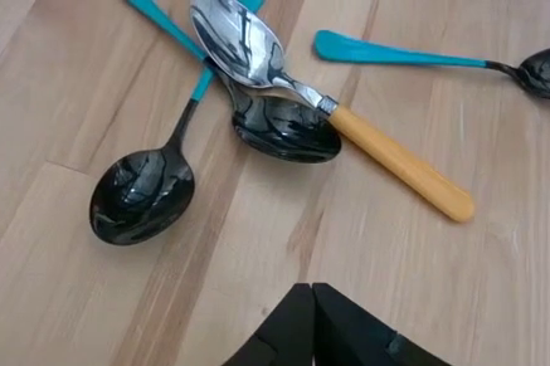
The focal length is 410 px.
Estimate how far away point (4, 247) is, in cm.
18.4
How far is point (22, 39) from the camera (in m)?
0.217
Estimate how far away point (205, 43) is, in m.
0.218
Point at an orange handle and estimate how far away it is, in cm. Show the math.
Location: (448, 196)
Endpoints: (334, 113), (473, 215)
Apparent span = sqrt((473 - 334)^2 + (215 - 113)^2) = 172 px
Physical span: about 9.5 cm
Depth = focal length * physical span / apparent span = 410 * 9.5 / 172 = 22.6 cm
